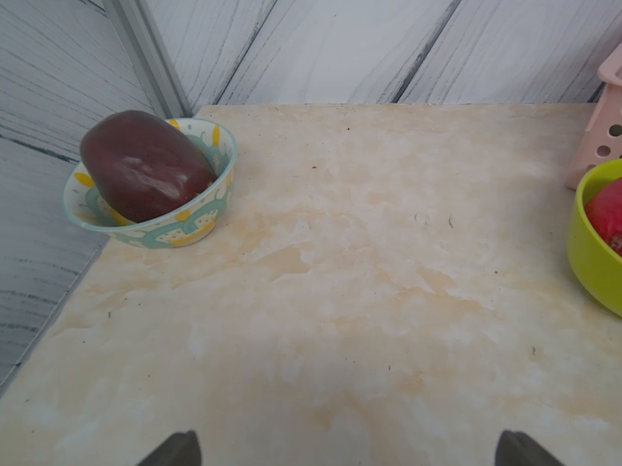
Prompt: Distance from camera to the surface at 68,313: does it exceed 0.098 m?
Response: Yes

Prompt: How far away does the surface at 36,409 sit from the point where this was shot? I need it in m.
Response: 0.189

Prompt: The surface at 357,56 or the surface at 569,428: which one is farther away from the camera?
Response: surface at 357,56

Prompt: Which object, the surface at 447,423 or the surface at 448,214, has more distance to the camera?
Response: surface at 448,214

